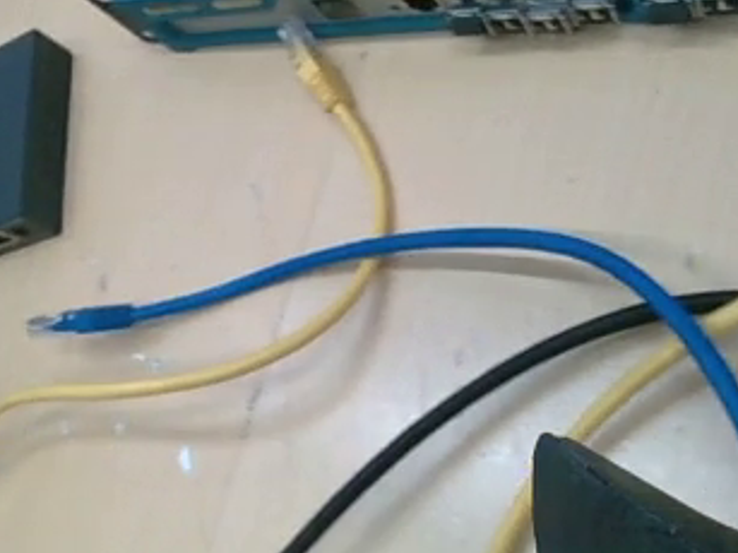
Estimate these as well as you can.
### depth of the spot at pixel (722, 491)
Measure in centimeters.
25.7 centimetres

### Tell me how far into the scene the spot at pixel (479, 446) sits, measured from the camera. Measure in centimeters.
29.5 centimetres

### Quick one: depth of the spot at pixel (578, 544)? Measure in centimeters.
12.7 centimetres

